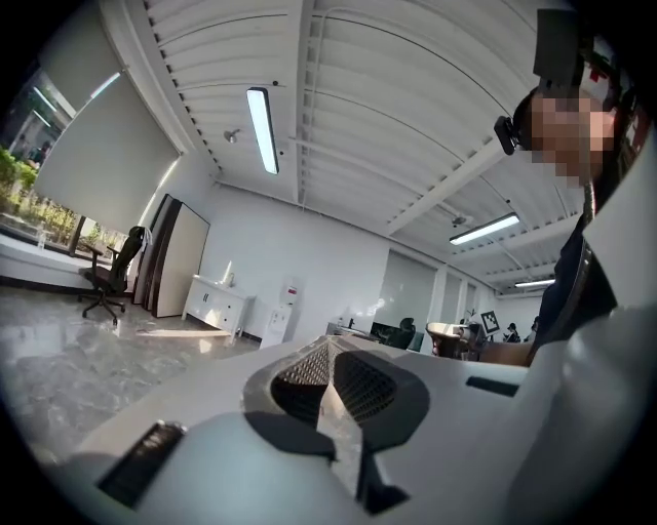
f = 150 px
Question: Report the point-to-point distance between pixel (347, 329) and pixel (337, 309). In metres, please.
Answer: 0.55 m

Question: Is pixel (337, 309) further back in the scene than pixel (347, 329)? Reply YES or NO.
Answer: YES

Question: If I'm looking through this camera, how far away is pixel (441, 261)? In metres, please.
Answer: 3.54 m

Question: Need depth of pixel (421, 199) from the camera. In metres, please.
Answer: 2.05 m

